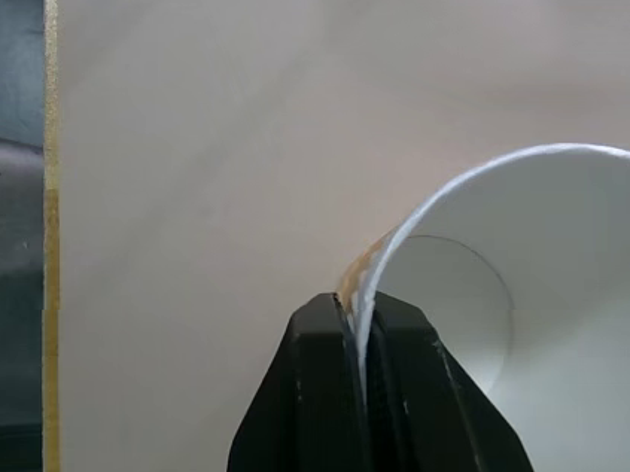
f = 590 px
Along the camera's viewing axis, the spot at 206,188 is 166mm out.
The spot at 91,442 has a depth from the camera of 159mm.
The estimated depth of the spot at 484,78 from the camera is 179mm.
